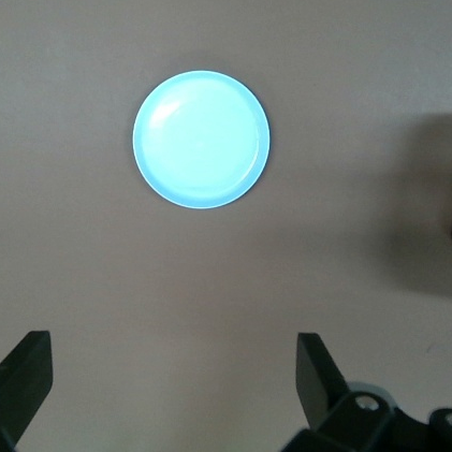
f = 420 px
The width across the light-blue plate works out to 18.4 centimetres.
